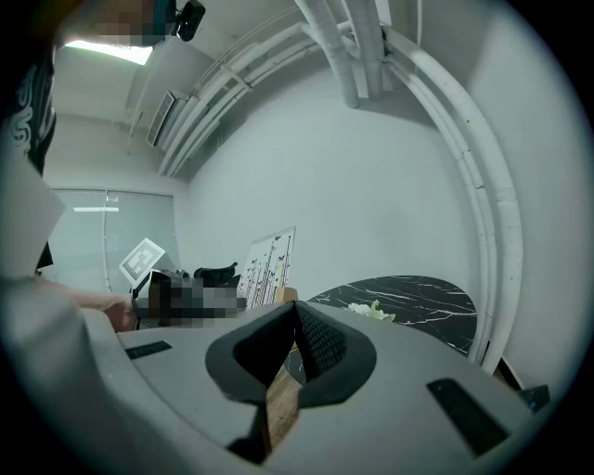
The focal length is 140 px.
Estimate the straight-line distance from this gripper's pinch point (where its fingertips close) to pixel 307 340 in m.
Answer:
0.033

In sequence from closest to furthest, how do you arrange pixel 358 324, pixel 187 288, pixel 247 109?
pixel 358 324
pixel 187 288
pixel 247 109

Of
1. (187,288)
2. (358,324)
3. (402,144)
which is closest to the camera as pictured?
(358,324)

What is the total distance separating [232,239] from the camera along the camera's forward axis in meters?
1.493

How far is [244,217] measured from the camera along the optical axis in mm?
1362

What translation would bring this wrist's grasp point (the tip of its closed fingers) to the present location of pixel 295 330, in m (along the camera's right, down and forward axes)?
(0.006, 0.023, -0.007)

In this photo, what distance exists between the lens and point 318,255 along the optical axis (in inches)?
40.31

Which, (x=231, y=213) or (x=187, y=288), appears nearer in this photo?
(x=187, y=288)

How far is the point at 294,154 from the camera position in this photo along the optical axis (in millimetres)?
1054

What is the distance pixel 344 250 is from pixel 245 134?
1559 millimetres

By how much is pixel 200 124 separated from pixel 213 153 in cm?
45.3

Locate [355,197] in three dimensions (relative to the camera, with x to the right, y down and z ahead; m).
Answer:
(0.389, -0.256, 0.871)

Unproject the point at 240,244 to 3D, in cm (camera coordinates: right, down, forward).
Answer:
(-59.8, 9.2, 142.5)

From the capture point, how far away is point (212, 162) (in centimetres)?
159.8

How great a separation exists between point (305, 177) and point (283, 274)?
99.8cm

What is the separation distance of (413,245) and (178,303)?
1033 mm

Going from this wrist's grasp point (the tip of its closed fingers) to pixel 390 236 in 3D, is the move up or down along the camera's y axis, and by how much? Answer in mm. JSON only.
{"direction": "up", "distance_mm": 51}

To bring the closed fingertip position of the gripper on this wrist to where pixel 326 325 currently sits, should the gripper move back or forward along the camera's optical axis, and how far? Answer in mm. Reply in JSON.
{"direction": "back", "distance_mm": 32}

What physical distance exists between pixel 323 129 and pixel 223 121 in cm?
151.2

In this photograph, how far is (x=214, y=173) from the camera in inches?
62.05

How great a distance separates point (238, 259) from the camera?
146.3 cm

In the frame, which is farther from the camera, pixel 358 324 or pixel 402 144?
pixel 402 144

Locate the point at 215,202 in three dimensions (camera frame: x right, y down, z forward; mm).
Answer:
(-1029, -419, 1605)

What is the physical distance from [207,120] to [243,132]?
0.451 meters

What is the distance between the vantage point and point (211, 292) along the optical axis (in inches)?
5.87

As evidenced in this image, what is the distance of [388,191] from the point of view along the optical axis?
76.8 centimetres

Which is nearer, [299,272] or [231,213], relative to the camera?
[299,272]
